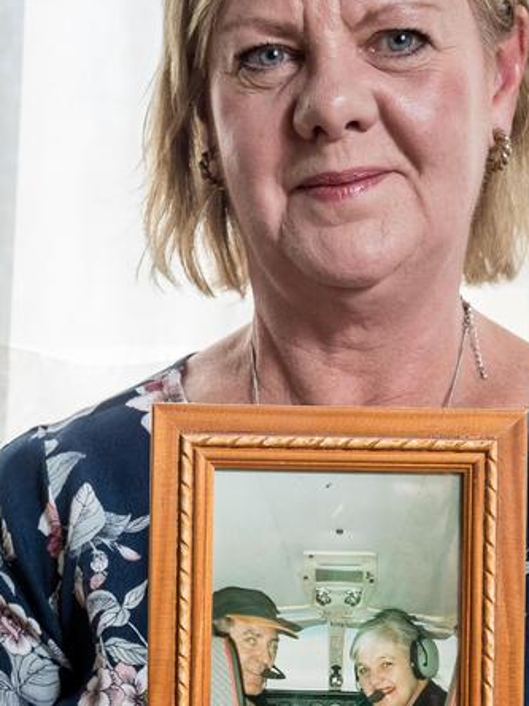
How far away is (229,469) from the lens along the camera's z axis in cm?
79

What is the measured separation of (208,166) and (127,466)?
10.9 inches

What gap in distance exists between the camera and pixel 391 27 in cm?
112

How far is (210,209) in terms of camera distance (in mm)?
1372

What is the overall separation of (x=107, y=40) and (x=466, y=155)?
112cm

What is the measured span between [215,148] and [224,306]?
822mm

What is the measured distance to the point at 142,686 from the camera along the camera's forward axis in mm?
1083

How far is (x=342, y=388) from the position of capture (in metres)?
1.17

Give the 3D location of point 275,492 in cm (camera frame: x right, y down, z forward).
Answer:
(1, 7, 79)

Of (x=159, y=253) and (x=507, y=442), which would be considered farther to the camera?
(x=159, y=253)

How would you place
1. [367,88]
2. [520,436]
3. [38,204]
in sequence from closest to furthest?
[520,436], [367,88], [38,204]

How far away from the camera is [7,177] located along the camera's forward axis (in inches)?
85.8

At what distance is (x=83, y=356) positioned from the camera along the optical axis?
2132 mm

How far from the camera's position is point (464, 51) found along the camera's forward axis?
3.81 feet

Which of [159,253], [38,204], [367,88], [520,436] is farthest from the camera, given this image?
[38,204]

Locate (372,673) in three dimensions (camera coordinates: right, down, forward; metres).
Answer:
(0.06, 0.17, 0.77)

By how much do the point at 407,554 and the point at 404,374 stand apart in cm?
40

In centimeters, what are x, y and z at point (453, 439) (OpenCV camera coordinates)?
(10, 4, 77)

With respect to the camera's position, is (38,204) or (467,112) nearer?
(467,112)

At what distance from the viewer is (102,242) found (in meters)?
2.14

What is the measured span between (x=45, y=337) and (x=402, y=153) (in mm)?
1110

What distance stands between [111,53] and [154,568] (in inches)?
58.8
